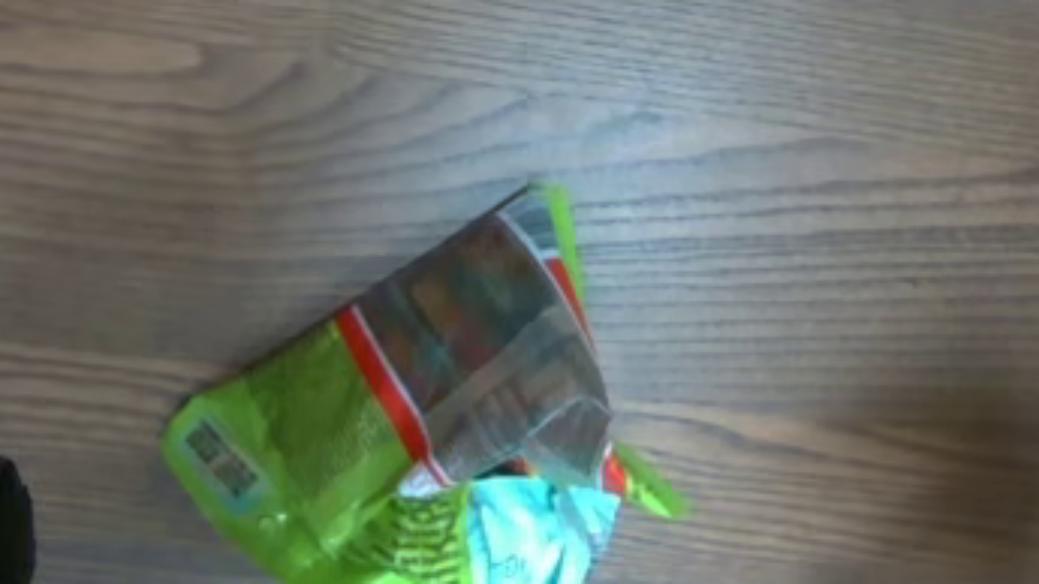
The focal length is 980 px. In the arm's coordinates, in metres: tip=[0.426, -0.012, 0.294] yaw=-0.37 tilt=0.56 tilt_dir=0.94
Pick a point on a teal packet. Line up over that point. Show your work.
Teal packet: pixel (537, 522)
Spot straight below the gripper: (410, 321)
Offset right in the image: about 0.045 m
Offset up in the image: about -0.068 m
Image right, in the arm's axes = (cos(yaw), sin(yaw)) = (cos(-0.37), sin(-0.37)) = (0.932, -0.362)
Image up, in the arm's axes = (-sin(yaw), cos(yaw)) = (0.362, 0.932)
Move = offset right * image right + offset up * image up = 0.045 * (0.932, -0.362) + (-0.068) * (0.362, 0.932) = (0.017, -0.080) m
New position = tip + move = (0.426, -0.012) + (0.017, -0.080) = (0.443, -0.092) m
Length of the move = sqrt(0.017^2 + (-0.080)^2) = 0.082 m
Lined up already (within 0.02 m)? 0.082 >= 0.02, so no
